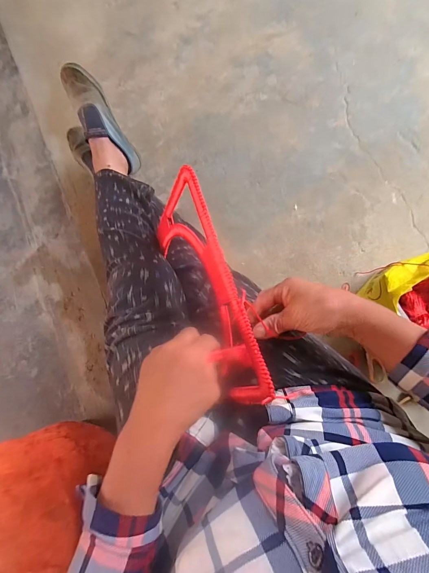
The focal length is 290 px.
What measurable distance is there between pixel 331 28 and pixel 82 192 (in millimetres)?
876

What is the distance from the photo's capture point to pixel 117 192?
23.95 inches

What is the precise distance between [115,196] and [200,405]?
0.472 meters

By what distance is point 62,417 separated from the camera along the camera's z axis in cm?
80.9

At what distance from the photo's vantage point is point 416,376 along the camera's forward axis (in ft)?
1.027

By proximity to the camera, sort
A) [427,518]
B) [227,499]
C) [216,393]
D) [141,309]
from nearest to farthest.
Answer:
[427,518] < [227,499] < [216,393] < [141,309]

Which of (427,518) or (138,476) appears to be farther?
(138,476)

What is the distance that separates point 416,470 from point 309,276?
0.572 metres

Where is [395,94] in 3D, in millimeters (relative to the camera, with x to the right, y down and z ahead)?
(506, -538, 815)

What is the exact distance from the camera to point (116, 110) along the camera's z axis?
0.847 m

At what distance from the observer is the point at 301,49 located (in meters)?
0.854

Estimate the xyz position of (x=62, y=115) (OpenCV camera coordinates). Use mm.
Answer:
(-445, -502, 853)

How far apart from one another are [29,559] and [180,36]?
4.261 feet

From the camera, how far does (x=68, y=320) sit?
827 mm

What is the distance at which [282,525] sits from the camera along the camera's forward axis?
23.2 cm

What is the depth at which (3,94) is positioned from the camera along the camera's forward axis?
2.973 ft

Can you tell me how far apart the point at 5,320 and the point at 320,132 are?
104.8 centimetres

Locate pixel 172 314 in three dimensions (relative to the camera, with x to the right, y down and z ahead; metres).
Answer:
(-0.066, 0.045, 0.462)

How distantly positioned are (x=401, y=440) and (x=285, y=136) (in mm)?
776

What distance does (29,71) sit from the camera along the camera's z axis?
876mm

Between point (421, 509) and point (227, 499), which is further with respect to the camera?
point (227, 499)

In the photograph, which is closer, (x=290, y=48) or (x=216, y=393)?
(x=216, y=393)

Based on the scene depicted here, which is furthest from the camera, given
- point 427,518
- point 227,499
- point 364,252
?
point 364,252
